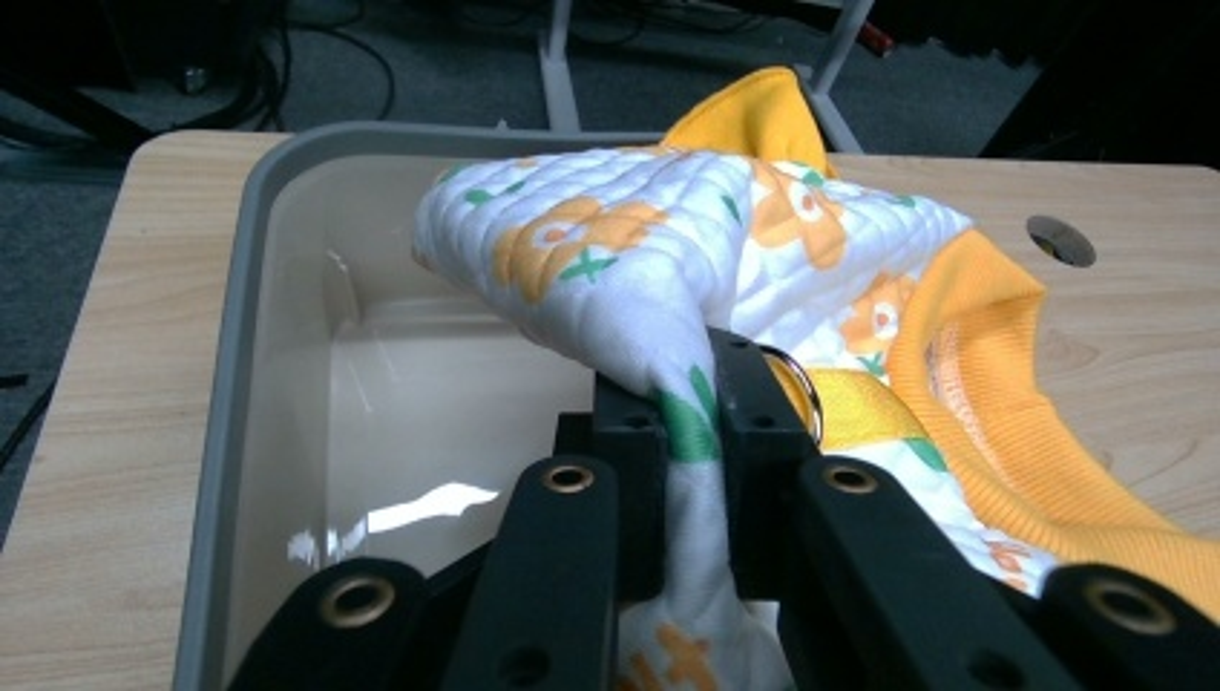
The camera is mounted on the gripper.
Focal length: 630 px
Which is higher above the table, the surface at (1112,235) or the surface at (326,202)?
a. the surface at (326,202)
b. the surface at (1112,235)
a. the surface at (326,202)
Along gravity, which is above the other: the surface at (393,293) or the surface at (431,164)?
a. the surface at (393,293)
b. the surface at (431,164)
b. the surface at (431,164)
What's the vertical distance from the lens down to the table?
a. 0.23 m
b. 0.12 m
a. 0.23 m
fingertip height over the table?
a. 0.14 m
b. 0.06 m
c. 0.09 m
a. 0.14 m
